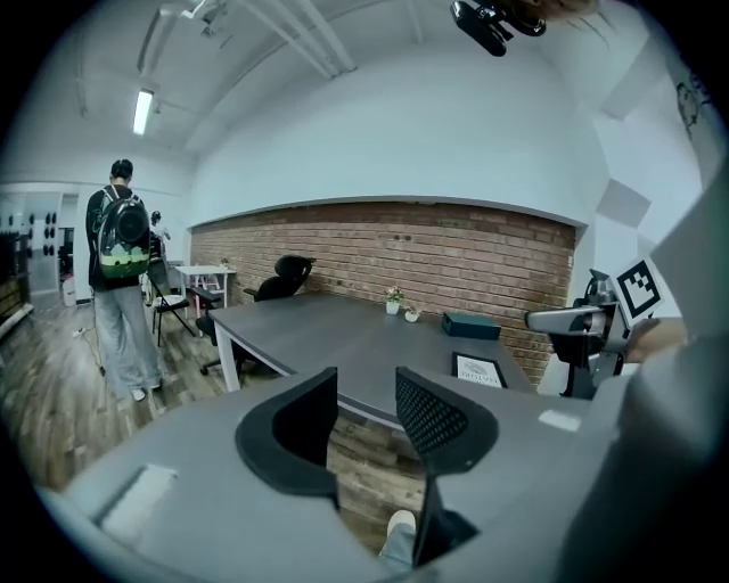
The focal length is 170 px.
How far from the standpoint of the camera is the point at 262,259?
154.1cm

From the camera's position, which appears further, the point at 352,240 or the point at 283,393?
the point at 352,240

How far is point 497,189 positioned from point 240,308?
1387mm

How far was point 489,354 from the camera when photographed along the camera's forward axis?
0.52 m

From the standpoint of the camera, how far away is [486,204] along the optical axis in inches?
29.29

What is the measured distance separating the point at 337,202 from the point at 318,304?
2.300 ft

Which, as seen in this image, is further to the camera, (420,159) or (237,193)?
(237,193)

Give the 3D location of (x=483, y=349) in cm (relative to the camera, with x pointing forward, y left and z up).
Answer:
(56.5, -44.5, -23.6)

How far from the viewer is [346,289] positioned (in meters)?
1.20

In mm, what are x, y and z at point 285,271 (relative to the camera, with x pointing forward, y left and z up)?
(933, 471, 93)

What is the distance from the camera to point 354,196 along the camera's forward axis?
3.211 ft

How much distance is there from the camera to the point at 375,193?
0.93 metres

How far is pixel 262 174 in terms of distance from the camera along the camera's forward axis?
1291mm

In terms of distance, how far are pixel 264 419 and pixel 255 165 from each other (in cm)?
210.4

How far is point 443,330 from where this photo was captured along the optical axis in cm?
73.0

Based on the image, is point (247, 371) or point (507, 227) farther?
point (247, 371)

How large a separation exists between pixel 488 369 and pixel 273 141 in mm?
2190
